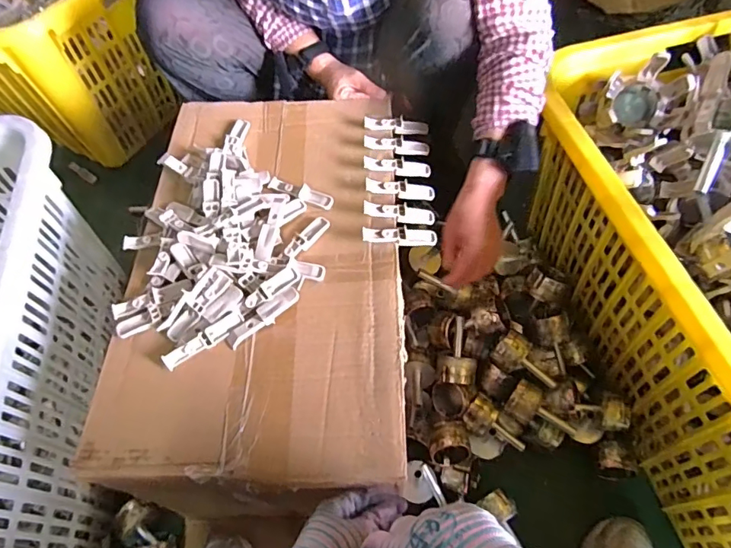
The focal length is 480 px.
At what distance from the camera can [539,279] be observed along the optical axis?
806 mm

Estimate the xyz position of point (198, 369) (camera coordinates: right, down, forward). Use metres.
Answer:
(-0.202, 0.115, 0.576)

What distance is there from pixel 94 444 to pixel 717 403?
2.326ft

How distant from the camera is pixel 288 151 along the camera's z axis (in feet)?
2.545

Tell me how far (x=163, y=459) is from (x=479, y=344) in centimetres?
51.8

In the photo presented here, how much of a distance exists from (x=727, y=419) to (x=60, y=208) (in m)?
0.997

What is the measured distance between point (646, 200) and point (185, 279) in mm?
653

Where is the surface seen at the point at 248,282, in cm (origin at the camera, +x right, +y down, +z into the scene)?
(-15.4, 1.2, 62.7)

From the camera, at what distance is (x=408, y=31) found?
69.9 cm

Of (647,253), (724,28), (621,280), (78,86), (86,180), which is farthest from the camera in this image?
(86,180)

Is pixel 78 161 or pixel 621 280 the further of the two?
pixel 78 161

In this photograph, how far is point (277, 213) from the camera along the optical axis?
2.207 feet

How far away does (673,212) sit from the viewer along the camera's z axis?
624mm

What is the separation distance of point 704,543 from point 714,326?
405 mm

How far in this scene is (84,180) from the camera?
130.2 cm

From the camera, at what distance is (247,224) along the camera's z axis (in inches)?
26.45

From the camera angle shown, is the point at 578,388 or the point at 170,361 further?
the point at 578,388

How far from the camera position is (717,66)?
58.6 centimetres

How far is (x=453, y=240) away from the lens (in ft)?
2.343

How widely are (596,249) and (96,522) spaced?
34.81 inches

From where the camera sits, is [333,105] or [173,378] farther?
[333,105]

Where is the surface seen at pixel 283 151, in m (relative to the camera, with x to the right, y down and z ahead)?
(-0.133, -0.198, 0.775)

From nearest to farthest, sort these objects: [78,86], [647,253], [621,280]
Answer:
1. [647,253]
2. [621,280]
3. [78,86]
